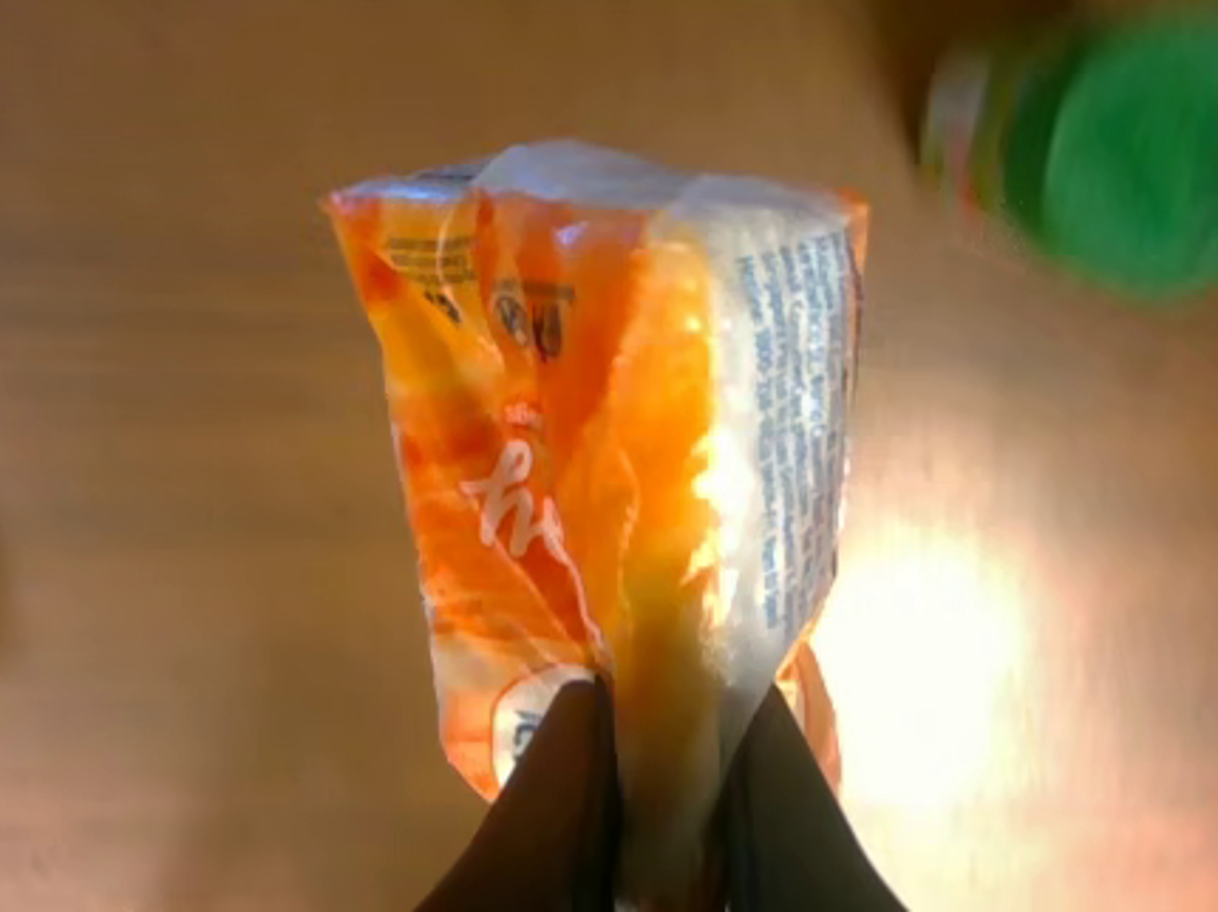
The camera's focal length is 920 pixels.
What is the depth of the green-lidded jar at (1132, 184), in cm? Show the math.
Physical size: about 6.6 cm
Opposite edges: (1099, 25), (1156, 296)
Size in pixels = sqrt((1156 - 1099)^2 + (296 - 25)^2) = 277 px
Distance = focal length * physical size / size in pixels = 920 * 6.6 / 277 = 21.9 cm
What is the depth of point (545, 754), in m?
0.07
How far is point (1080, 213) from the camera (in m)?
0.22
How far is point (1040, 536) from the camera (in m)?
0.35
